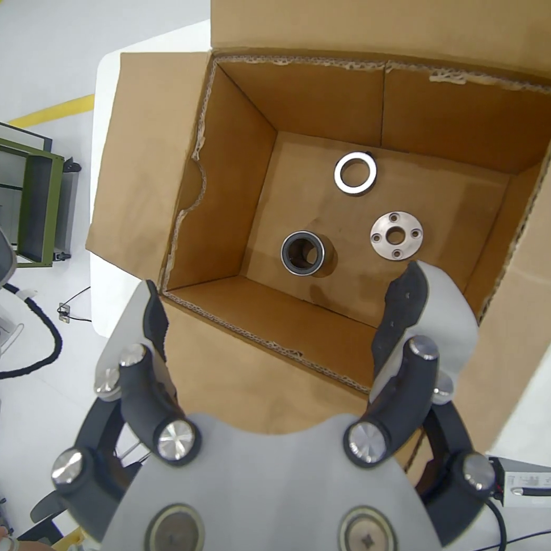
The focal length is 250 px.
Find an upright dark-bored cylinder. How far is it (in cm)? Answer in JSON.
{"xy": [301, 254], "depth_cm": 31.3}
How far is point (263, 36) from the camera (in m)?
0.17
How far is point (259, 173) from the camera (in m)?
0.34
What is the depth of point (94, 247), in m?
0.29
